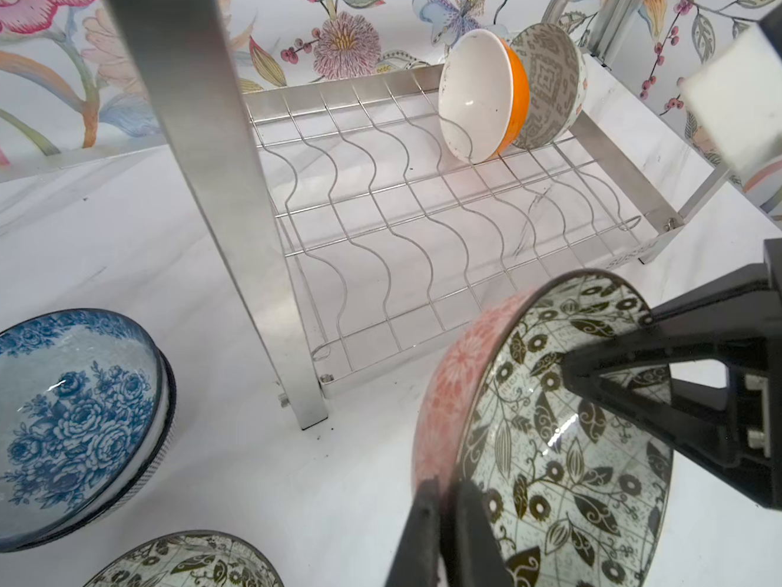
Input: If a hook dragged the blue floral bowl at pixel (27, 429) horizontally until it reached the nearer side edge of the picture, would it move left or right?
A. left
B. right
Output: A
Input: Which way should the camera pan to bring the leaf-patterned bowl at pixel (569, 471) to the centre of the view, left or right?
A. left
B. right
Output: B
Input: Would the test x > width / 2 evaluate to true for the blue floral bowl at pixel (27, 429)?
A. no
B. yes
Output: A
